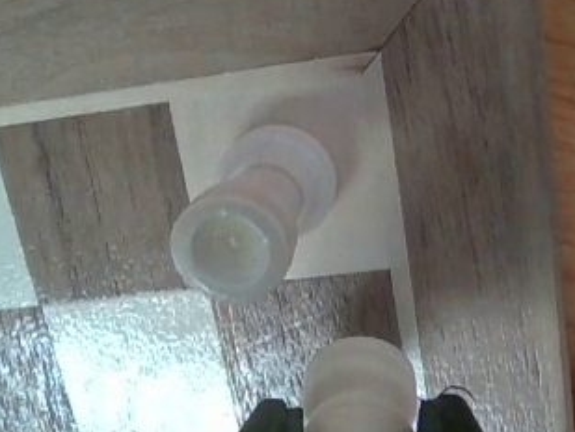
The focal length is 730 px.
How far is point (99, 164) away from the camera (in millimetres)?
117

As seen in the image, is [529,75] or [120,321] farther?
[120,321]

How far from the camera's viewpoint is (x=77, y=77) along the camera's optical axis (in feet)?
0.37

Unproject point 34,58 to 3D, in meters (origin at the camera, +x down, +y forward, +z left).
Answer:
(-0.024, 0.113, 0.038)

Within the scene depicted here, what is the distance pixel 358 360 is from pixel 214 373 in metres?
0.04

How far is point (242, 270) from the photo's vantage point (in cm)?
8.4

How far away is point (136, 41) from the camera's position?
0.360ft

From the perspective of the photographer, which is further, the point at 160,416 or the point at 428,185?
the point at 160,416

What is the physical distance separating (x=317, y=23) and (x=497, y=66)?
2.7 centimetres

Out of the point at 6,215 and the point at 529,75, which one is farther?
the point at 6,215

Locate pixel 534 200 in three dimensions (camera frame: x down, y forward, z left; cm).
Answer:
(-0.2, 10.6, -3.7)

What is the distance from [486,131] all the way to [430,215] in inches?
0.60

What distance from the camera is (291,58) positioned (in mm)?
106

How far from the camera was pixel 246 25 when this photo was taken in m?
0.11

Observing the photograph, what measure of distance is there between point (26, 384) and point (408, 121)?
0.08 meters

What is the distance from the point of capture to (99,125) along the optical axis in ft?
0.38

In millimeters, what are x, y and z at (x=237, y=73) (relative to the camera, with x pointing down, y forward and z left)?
(-21, 108, 7)

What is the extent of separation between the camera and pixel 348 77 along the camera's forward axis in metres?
0.10

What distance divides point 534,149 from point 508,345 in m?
0.03

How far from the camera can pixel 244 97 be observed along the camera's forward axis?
0.11 m

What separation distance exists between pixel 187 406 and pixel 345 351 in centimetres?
4.0
